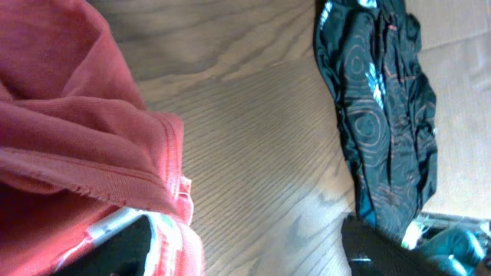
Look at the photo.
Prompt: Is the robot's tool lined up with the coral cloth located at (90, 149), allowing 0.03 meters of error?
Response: No

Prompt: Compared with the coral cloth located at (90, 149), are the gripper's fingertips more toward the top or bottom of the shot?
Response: Bottom

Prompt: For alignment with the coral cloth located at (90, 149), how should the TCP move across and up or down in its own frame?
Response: Left by 2.2 inches, then up by 1.2 inches

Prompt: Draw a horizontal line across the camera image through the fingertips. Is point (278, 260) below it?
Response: Yes

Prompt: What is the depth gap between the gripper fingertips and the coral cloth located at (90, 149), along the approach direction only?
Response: 0.3 inches

